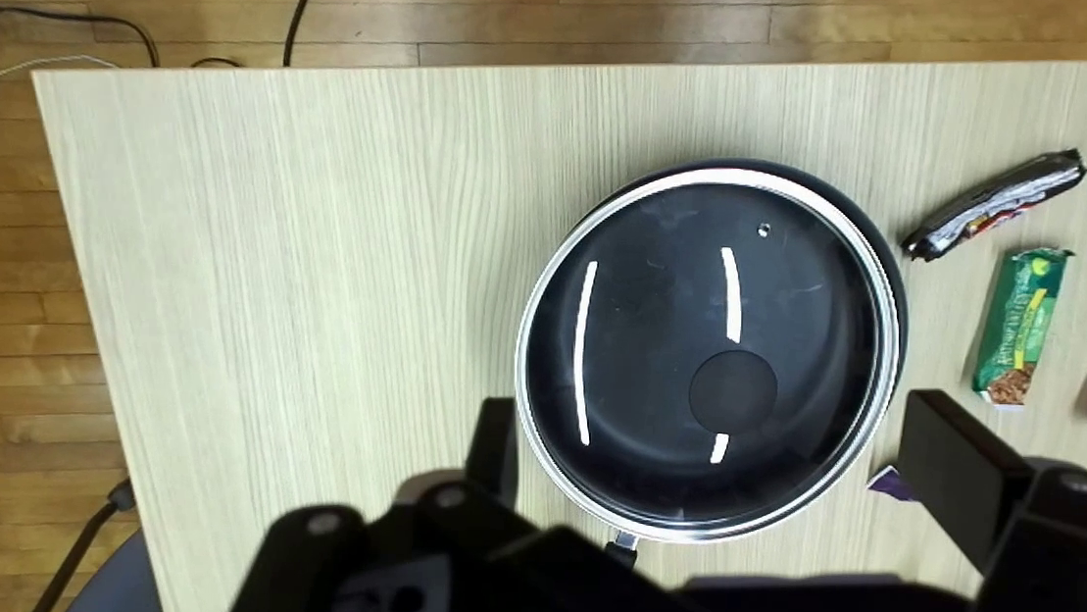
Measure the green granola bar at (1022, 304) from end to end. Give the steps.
Physical span: about 12.7 cm
Edges: (991, 403), (1041, 248)
Span in the image = sqrt((1041 - 991)^2 + (403 - 248)^2) = 163 px
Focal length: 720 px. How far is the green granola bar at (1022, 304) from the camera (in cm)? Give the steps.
Distance = focal length * physical span / span in the image = 720 * 12.7 / 163 = 56.1 cm
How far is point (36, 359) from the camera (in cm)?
130.6
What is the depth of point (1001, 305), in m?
0.563
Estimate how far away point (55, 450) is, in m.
1.367
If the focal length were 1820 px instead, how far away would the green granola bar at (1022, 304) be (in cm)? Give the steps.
Distance = focal length * physical span / span in the image = 1820 * 12.7 / 163 = 141.8 cm
